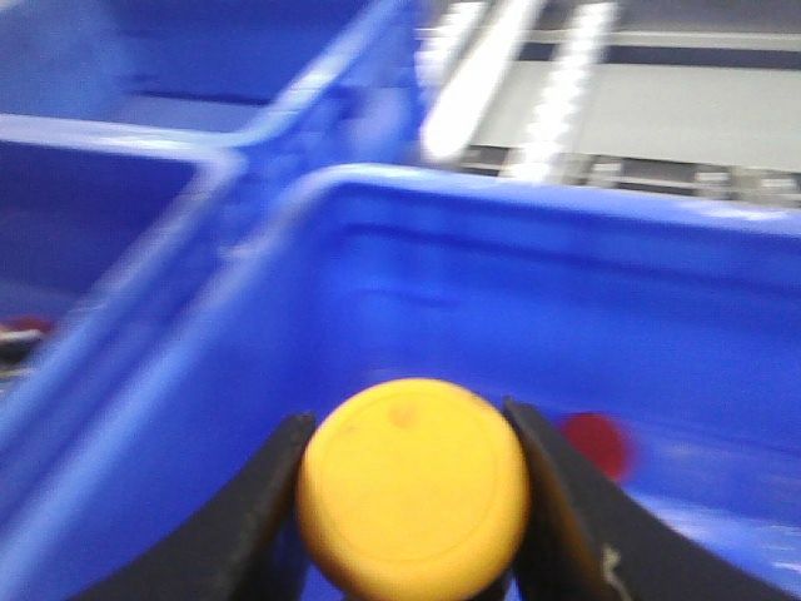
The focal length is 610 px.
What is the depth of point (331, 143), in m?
0.452
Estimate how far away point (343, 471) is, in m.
0.090
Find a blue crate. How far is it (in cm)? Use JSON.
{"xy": [641, 309], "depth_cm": 31.5}
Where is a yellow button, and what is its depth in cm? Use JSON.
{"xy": [413, 482], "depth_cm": 8.9}
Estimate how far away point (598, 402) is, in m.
0.378
